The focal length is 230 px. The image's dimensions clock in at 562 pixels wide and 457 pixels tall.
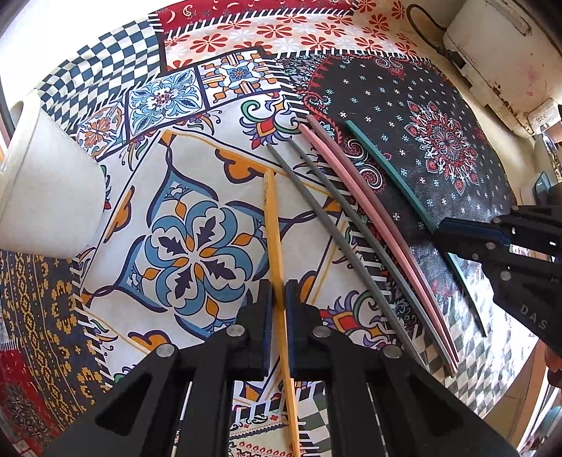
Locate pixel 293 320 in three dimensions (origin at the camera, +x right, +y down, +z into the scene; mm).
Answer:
(5, 37, 87)

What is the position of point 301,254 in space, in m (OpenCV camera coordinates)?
(0.012, 0.015, 0.134)

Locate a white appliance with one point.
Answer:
[501,54]

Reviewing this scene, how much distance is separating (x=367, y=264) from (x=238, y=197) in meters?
0.091

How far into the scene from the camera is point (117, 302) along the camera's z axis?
0.115m

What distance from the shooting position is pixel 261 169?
143 mm

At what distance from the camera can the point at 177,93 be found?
15.0 cm

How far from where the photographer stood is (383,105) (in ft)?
0.551

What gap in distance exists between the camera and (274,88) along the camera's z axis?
0.518 ft

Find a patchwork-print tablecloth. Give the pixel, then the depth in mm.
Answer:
(191, 250), 128 mm

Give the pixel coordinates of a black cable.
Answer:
(417, 33)

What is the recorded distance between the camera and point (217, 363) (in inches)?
2.39

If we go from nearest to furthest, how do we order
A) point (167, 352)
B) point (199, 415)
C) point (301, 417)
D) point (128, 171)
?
point (199, 415)
point (167, 352)
point (301, 417)
point (128, 171)

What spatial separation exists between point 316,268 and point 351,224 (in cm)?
3.7

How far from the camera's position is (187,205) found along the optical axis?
13.3cm

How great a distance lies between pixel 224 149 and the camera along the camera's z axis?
5.65 inches

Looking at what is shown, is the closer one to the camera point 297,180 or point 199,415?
point 199,415

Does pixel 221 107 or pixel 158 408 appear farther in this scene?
pixel 221 107

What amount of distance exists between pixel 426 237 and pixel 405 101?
135mm

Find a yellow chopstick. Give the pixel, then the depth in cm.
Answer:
(272, 221), 13.0 cm

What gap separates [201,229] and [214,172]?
0.126 ft

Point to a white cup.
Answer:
(46,184)
